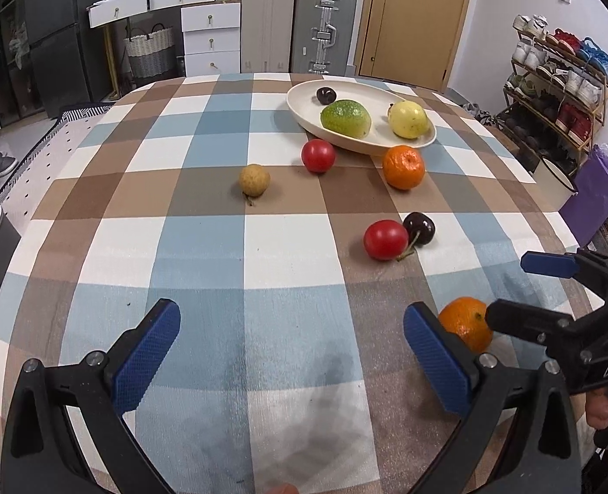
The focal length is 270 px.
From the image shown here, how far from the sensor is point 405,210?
8.95 inches

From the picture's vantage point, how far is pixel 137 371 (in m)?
0.069

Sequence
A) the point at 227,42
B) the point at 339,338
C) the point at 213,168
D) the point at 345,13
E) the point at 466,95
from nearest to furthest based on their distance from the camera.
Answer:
the point at 339,338, the point at 213,168, the point at 345,13, the point at 227,42, the point at 466,95

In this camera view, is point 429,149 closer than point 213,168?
No

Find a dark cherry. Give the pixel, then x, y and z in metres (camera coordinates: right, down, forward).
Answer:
(325, 95), at (0.032, -0.205, 0.323)

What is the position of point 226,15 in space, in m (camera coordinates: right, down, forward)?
(-0.413, -1.253, 1.006)

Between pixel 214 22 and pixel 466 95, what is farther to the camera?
pixel 466 95

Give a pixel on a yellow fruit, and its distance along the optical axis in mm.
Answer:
(408,120), 271 mm

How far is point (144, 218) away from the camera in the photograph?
0.618 ft

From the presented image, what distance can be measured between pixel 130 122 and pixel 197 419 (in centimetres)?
36.2

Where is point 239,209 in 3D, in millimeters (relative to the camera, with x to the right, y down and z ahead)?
(-51, -29, 206)

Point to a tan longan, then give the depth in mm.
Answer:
(255, 180), 200 mm

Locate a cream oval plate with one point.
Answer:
(381,145)

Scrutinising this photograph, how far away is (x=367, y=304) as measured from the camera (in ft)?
0.554

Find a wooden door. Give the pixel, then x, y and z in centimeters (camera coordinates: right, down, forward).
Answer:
[411,12], at (89.0, -179.1, 135.5)

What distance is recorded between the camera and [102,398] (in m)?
0.046

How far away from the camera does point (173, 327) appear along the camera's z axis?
0.331 feet

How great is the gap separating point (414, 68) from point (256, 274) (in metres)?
2.433

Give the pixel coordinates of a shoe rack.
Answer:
[559,82]

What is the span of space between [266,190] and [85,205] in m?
0.178

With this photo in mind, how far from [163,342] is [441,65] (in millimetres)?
2657

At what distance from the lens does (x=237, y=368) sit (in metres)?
0.135

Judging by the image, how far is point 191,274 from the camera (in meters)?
0.166
